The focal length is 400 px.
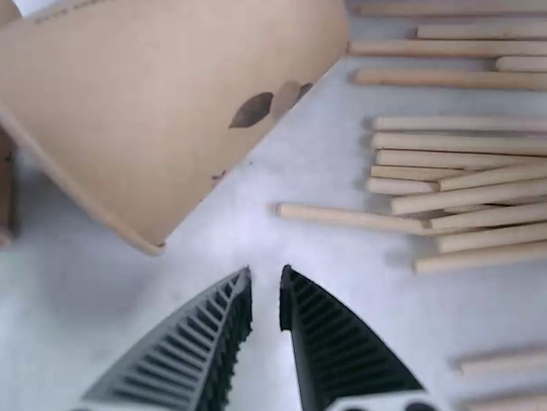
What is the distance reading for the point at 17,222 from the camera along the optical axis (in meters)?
0.153

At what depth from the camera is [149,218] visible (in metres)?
0.102

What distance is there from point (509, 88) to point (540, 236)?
0.159ft

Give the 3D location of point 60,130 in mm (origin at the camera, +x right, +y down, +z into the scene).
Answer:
(-43, -15, 83)

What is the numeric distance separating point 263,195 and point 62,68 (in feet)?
0.244

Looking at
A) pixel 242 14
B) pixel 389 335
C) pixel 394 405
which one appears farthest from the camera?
pixel 389 335

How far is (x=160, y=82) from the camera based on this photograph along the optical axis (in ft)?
0.306

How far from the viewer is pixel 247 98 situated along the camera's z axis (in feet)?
0.360

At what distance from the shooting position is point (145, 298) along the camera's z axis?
14.1 cm

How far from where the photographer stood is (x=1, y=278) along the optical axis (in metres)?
0.150

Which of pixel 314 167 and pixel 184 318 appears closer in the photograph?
pixel 184 318

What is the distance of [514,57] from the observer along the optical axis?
0.135m

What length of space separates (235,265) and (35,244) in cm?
7.6

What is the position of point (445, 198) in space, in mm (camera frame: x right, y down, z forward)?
(54, -2, 129)

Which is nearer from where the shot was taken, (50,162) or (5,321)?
(50,162)

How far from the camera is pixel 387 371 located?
0.088 m

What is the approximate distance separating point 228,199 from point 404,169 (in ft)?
0.199

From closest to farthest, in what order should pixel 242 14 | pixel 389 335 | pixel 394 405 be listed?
pixel 394 405 → pixel 242 14 → pixel 389 335

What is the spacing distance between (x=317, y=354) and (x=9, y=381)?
117 mm

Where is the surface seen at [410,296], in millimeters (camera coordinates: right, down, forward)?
(43, 29, 128)

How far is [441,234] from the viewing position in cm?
12.9

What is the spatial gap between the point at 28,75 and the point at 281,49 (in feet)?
0.204

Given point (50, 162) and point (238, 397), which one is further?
point (238, 397)
